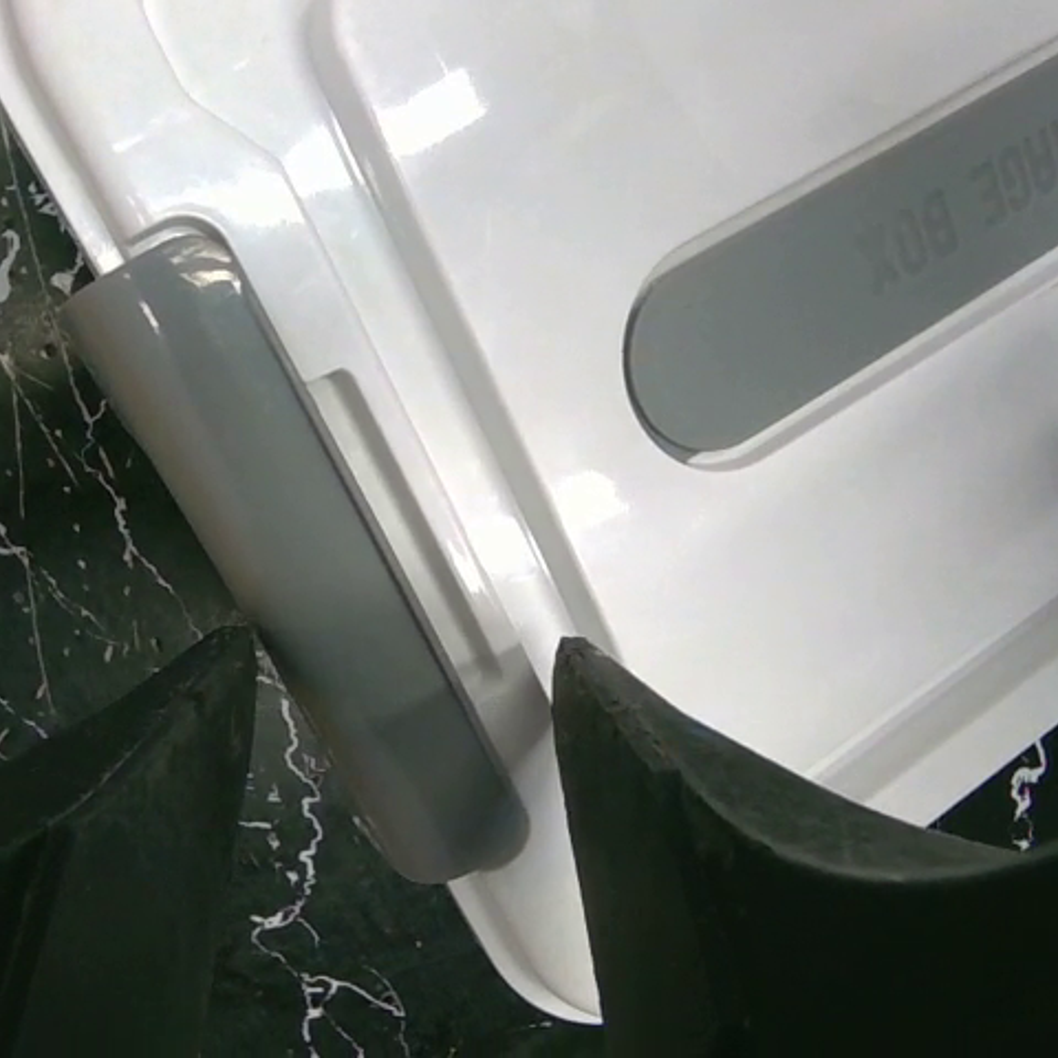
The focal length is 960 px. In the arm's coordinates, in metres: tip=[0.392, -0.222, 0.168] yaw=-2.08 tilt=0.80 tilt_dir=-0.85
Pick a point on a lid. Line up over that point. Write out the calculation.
Lid: pixel (759, 287)
Spot straight below the gripper: (399, 651)
Gap right in the image: about 0.057 m
Gap up in the image: about 0.057 m
Image right, in the arm's axes = (cos(yaw), sin(yaw)) = (cos(-2.08), sin(-2.08)) = (-0.487, -0.873)
Image up, in the arm's axes = (-sin(yaw), cos(yaw)) = (0.873, -0.487)
Move = gap right * image right + gap up * image up = 0.057 * (-0.487, -0.873) + 0.057 * (0.873, -0.487) = (0.022, -0.078) m
New position = tip + move = (0.392, -0.222) + (0.022, -0.078) = (0.414, -0.300) m
Length of the move = sqrt(0.022^2 + (-0.078)^2) = 0.081 m
Lined up already (within 0.02 m)? 0.081 >= 0.02, so no
